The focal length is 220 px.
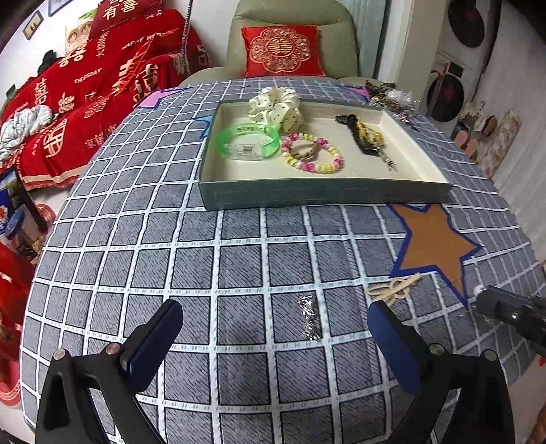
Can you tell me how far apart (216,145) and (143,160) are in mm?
110

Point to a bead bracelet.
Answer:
(313, 154)

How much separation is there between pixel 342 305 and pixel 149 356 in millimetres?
131

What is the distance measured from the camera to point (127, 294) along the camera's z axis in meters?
0.15

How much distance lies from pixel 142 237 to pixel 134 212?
39mm

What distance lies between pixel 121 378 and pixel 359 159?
0.30 m

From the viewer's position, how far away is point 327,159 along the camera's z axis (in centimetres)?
25.7

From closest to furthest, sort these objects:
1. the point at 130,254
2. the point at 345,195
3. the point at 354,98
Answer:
the point at 130,254 < the point at 345,195 < the point at 354,98

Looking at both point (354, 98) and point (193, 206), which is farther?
point (354, 98)

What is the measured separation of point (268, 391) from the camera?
11.0 centimetres

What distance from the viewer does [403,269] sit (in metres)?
0.17

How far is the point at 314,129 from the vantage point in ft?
1.01

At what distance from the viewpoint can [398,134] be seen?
303 mm

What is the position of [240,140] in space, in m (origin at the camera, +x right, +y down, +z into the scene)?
(-0.043, -0.107, 0.277)

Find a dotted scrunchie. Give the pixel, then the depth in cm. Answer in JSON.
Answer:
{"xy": [278, 109], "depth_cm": 26.0}

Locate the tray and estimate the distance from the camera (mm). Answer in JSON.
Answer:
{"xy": [326, 197], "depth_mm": 203}

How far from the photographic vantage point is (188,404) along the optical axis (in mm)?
100

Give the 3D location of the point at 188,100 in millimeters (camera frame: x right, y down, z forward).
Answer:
(-183, -268, 408)

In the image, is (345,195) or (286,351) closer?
(286,351)

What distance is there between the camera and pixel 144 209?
203 mm

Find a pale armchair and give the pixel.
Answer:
(329,46)

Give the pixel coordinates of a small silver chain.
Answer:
(310,322)

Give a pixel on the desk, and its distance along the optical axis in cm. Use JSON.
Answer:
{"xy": [236, 265], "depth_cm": 16.9}
